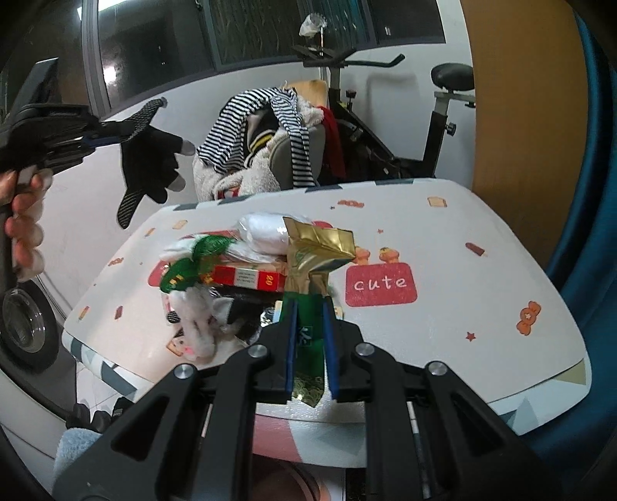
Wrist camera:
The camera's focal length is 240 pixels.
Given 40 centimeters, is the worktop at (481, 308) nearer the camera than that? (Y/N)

Y

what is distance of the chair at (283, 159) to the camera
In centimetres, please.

Close to 75.5 centimeters.

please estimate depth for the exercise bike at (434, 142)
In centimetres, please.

About 78.7 centimeters from the camera.

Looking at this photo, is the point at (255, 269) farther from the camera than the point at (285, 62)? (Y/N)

N

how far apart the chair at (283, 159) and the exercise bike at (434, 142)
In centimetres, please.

Roughly 60.4 centimeters in a straight line.

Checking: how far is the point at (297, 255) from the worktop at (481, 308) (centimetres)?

About 25.5 centimeters.

